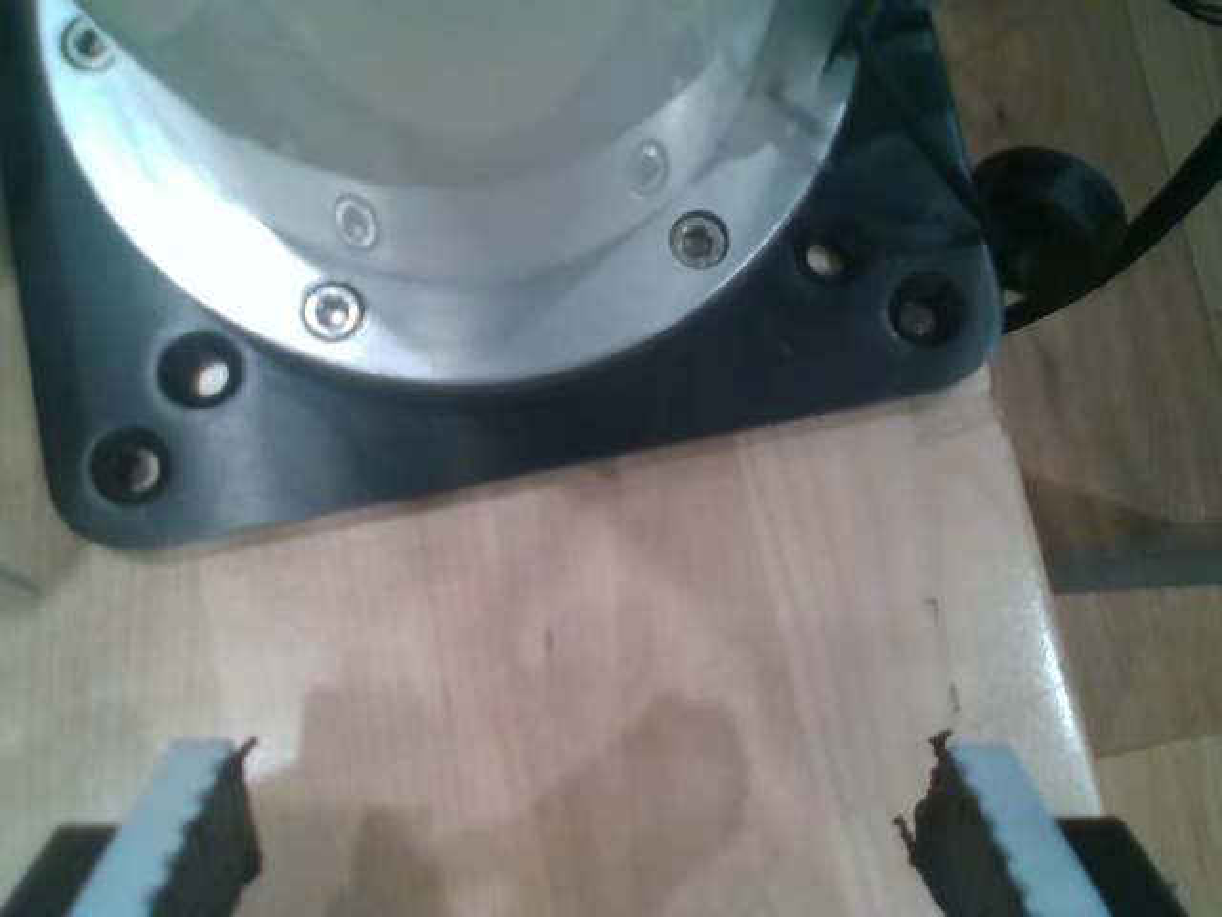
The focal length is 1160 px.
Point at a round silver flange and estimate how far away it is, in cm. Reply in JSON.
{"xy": [442, 211], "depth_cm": 15.8}
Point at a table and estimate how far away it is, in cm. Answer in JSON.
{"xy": [631, 631], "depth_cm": 17.8}
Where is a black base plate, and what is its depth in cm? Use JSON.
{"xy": [478, 449], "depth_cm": 17.7}
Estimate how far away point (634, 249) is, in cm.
16.9
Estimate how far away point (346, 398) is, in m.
0.177
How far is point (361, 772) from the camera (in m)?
0.175
